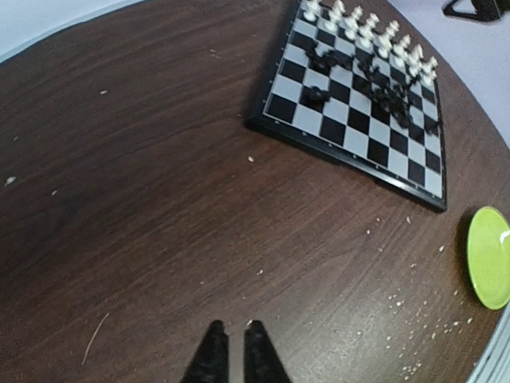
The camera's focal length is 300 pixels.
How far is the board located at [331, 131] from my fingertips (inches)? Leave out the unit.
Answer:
10.7
